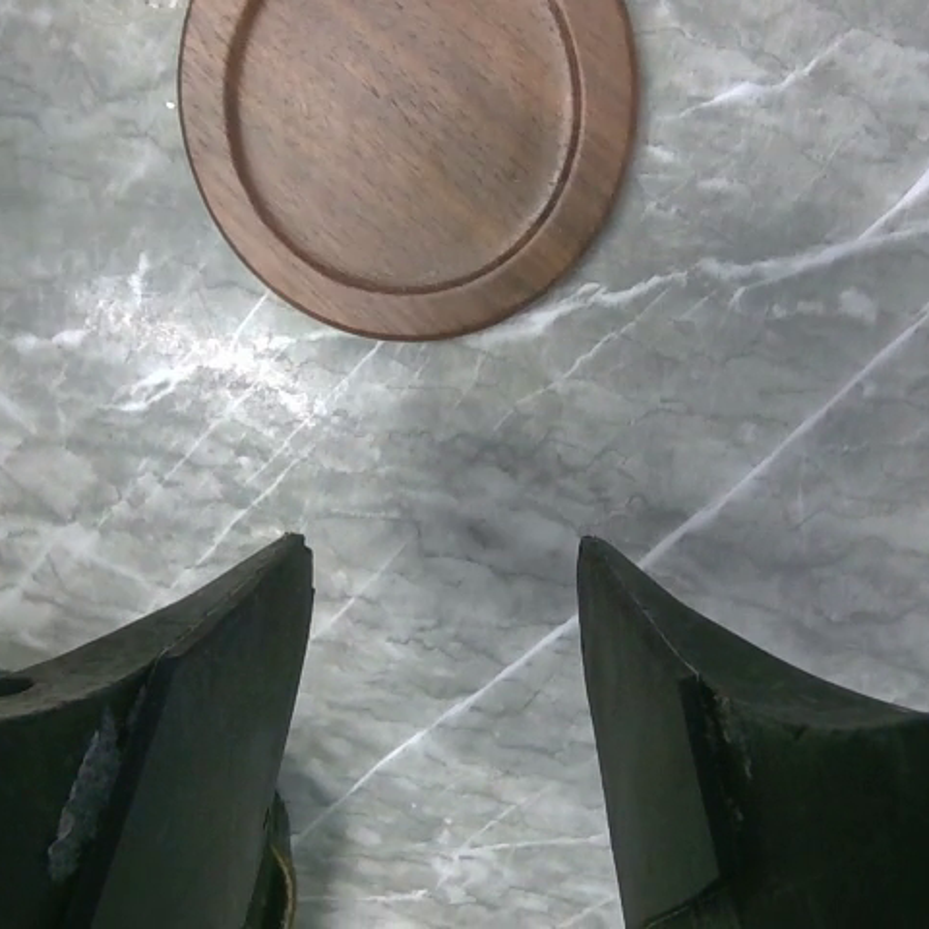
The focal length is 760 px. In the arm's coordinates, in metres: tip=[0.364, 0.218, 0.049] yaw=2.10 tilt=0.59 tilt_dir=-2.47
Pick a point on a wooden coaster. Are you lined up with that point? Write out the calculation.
Wooden coaster: at (407, 146)
Where the gripper would land: (461, 502)
Offset right in the image ≈ -0.009 m
Offset up in the image ≈ 0.077 m
Image right, in the arm's axes = (cos(yaw), sin(yaw)) = (cos(2.10), sin(2.10)) = (-0.505, 0.863)
Image up, in the arm's axes = (-sin(yaw), cos(yaw)) = (-0.863, -0.505)
Move = offset right × image right + offset up × image up = -0.009 × (-0.505, 0.863) + 0.077 × (-0.863, -0.505) = (-0.062, -0.047) m
Goal = tip + move = (0.364, 0.218) + (-0.062, -0.047) = (0.302, 0.171) m
Length of the move = √((-0.062)² + (-0.047)²) = 0.078 m
Lined up (within 0.02 m)? 0.078 ≥ 0.02, so no
